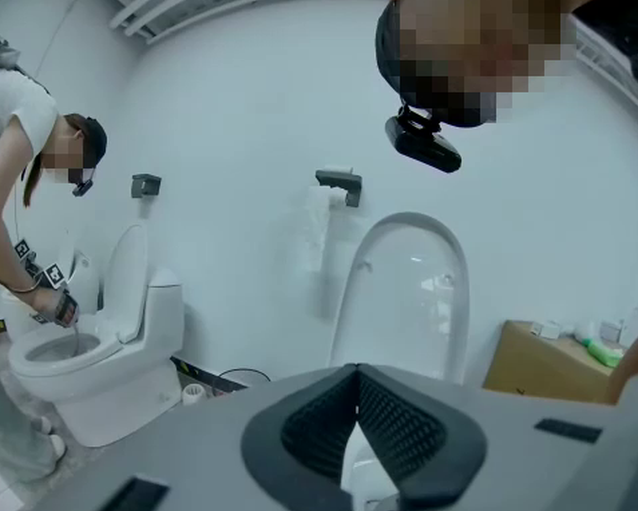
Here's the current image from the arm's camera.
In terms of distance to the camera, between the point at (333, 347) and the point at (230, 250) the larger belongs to the point at (230, 250).
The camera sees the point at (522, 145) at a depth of 22.3 in.
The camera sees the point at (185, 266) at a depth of 37.9 in.
